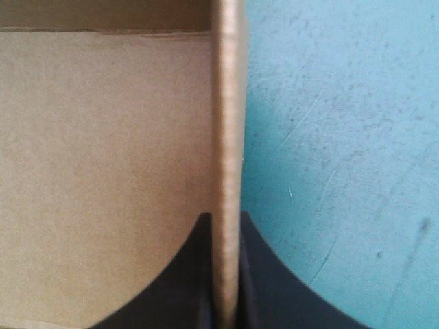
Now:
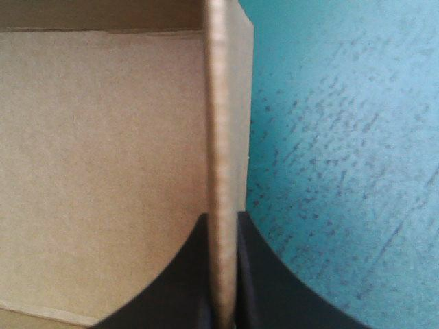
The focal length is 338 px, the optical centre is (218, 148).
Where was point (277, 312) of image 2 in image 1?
on the gripper
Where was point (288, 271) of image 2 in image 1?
on the gripper
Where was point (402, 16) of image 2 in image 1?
out of view
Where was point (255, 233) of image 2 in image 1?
on the gripper
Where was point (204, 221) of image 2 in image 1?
on the gripper
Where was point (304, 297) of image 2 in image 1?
on the gripper
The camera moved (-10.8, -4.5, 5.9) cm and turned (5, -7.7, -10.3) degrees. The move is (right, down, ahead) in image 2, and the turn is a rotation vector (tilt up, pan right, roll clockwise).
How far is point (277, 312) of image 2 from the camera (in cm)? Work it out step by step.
In image 1: it moves with the camera, so can't triangulate
Depth by eye ≈ 6.4 cm
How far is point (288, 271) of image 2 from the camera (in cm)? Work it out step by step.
In image 1: it moves with the camera, so can't triangulate
Depth by eye ≈ 8.0 cm
